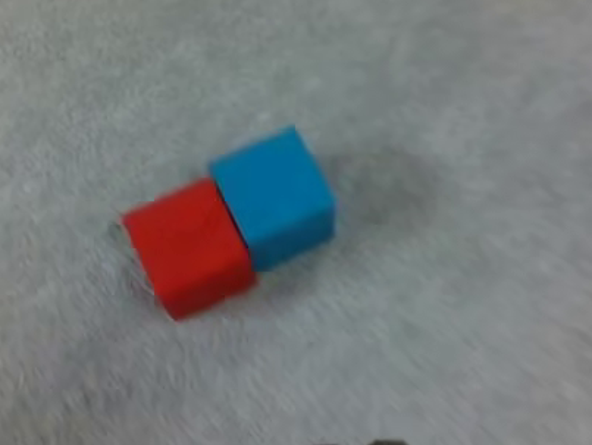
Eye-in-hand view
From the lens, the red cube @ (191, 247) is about 350 mm away.
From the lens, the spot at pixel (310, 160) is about 358 mm away.
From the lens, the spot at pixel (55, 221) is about 397 mm away.
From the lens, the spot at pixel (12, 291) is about 388 mm away.
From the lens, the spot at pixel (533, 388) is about 370 mm away.
